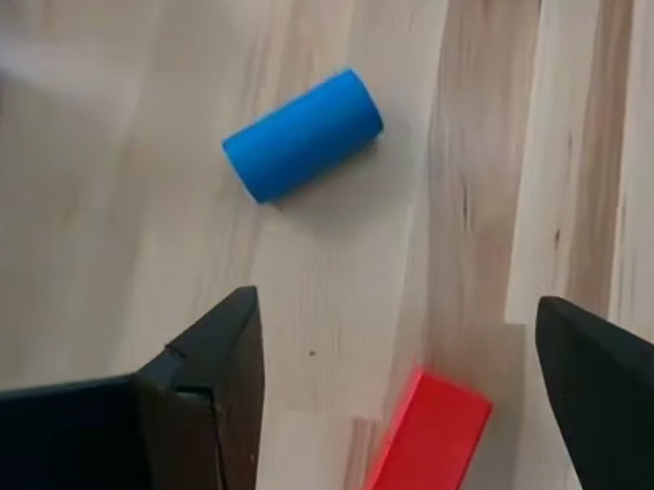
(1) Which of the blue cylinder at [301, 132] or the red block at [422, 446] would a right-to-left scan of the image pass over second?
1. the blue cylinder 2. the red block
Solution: 1.
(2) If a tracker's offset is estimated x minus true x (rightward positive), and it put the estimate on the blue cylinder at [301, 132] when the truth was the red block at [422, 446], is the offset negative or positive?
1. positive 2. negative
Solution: 2.
